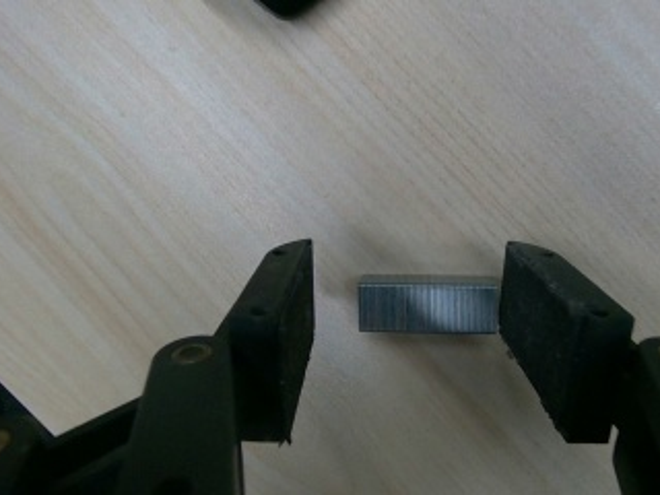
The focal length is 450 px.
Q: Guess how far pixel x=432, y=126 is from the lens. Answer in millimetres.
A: Depth: 109 mm.
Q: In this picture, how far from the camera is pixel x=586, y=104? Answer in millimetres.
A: Pixel x=586, y=104 sits about 101 mm away.
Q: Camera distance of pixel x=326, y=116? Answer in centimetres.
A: Its depth is about 11.4 cm.
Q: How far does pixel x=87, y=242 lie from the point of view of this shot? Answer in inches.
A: Somewhere near 5.3 in.
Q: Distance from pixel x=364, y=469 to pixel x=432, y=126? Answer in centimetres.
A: I get 9.7 cm.
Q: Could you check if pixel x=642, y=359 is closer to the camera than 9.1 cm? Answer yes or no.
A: Yes
